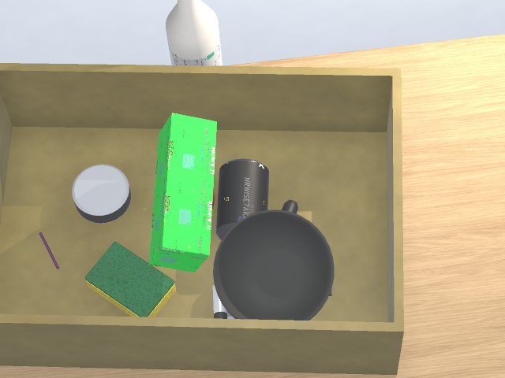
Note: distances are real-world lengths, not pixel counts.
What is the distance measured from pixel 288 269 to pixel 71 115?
17.07 inches

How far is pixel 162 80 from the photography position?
2.091 meters

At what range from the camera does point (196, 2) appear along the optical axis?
6.626 feet

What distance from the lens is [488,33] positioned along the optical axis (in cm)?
287.3

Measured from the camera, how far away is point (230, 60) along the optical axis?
285.4 centimetres

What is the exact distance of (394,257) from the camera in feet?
6.332

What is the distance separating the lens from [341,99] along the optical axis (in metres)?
2.121

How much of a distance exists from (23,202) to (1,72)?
0.207 metres

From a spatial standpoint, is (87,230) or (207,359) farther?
(87,230)

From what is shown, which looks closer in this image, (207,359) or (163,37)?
(207,359)

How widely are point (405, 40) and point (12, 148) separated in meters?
0.959

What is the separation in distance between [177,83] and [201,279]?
286mm

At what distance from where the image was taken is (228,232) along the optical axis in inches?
78.17

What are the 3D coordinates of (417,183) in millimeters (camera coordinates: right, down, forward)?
(247, -8, 2167)

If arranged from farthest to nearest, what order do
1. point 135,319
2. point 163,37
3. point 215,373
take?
point 163,37
point 215,373
point 135,319

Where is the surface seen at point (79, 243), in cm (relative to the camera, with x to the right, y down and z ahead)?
(-25.6, 8.1, 213.9)

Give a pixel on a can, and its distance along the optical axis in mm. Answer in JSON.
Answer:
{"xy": [241, 192], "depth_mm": 2085}

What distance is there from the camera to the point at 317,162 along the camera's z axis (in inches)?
86.05
